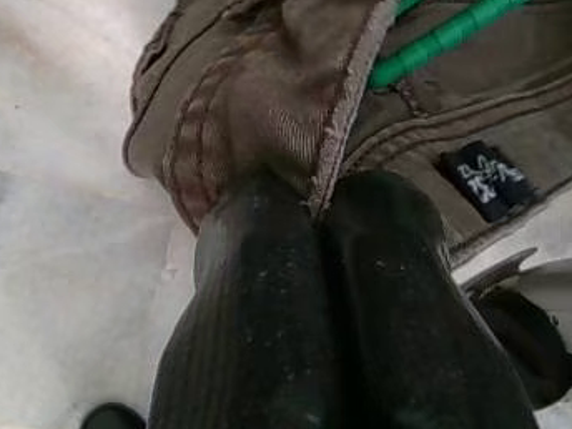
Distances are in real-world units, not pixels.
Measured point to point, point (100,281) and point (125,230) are 6.0 centimeters apart.
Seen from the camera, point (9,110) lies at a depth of 67.9 centimeters.
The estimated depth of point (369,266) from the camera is 6.8 centimeters.
